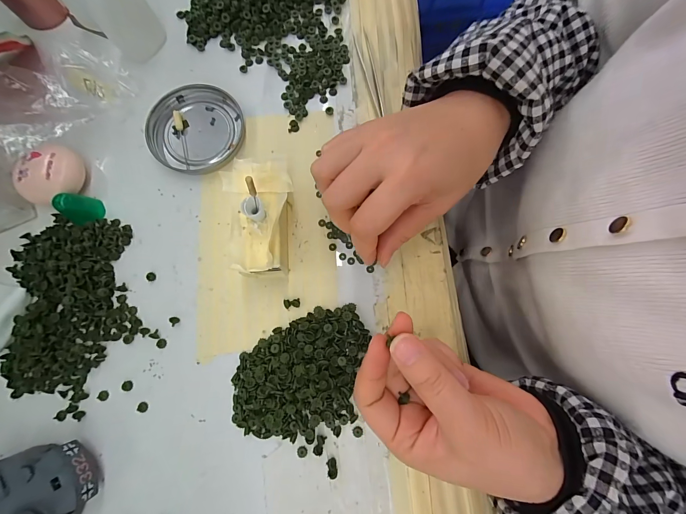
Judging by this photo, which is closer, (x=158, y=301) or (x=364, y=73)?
(x=158, y=301)

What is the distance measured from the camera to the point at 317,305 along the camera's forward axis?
0.244 metres

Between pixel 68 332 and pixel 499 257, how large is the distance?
0.361 m

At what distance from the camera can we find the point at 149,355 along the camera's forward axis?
23.6 centimetres

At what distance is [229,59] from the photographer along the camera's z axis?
0.287 meters

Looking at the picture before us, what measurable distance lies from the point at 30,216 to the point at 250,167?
19.1 cm

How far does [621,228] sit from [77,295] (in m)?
0.353

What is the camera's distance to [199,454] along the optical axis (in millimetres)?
223

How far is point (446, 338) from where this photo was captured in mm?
236

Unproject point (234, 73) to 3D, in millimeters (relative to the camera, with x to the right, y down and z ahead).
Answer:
(-97, -165, 282)

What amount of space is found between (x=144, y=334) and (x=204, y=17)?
0.283 meters

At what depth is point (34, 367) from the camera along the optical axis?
8.87 inches

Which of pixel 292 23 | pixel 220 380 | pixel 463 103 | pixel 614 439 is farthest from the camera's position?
pixel 292 23

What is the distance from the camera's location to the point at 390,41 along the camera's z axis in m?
0.280

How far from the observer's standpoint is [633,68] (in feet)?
0.608

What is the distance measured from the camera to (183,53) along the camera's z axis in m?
0.287

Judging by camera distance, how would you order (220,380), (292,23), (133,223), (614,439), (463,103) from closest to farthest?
(614,439) → (463,103) → (220,380) → (133,223) → (292,23)

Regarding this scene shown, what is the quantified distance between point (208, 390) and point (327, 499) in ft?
0.374

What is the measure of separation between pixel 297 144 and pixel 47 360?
0.248 m

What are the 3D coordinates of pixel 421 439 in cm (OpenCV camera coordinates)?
(4.4, 10.2, 17.6)

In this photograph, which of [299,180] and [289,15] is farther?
[289,15]

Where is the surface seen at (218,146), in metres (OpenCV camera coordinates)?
(-0.106, -0.094, 0.267)

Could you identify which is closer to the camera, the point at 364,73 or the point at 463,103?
the point at 463,103
